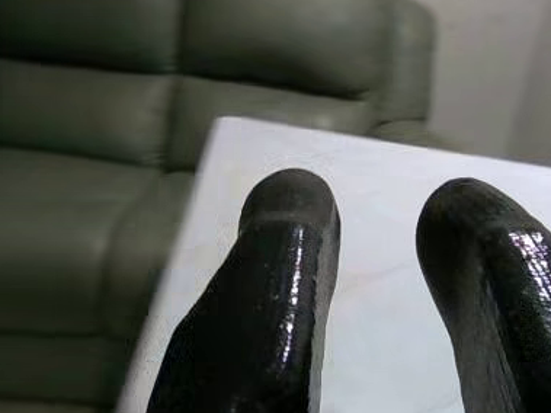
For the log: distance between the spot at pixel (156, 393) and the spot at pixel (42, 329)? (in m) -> Approximately 0.97 m.
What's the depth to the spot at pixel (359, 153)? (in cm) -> Its depth is about 81 cm.
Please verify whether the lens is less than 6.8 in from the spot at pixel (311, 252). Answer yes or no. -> yes
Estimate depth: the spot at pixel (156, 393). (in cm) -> The spot at pixel (156, 393) sits about 6 cm away.
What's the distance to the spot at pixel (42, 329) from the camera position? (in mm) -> Roughly 956 mm.
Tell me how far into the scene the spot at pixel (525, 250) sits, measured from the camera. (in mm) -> About 71 mm from the camera.
